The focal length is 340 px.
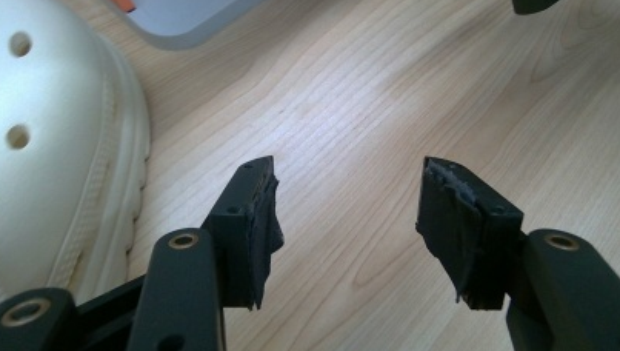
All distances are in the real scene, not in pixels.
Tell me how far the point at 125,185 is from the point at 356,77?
14.1cm

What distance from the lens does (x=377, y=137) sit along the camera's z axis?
0.639 ft

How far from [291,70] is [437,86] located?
94 millimetres

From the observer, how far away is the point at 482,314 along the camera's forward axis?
0.169 meters

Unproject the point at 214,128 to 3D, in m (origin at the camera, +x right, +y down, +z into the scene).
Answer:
(-0.052, -0.026, 0.183)

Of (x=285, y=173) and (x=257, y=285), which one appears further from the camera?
(x=285, y=173)

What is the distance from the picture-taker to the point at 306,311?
0.158 metres

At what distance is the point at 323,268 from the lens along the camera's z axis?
16.6 centimetres

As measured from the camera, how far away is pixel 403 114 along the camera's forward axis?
0.664ft

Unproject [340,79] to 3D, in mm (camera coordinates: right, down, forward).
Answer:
(19, -59, 205)

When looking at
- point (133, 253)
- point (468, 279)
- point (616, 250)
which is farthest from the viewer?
point (616, 250)

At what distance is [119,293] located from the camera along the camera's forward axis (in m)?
0.068

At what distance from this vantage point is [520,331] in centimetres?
6.8

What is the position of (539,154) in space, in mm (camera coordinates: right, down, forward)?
(144, -13, 206)

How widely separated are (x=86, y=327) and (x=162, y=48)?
0.562ft

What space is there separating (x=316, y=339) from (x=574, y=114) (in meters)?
0.221

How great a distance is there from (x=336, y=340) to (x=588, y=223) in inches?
6.53

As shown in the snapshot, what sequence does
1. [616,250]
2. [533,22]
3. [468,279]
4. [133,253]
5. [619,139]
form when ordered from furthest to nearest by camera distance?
[533,22] > [619,139] > [616,250] > [133,253] > [468,279]

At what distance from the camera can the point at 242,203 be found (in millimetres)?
78

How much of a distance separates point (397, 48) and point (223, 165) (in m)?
0.136

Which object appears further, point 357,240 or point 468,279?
point 357,240

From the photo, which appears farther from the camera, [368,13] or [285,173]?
[368,13]

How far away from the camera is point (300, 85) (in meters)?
0.200
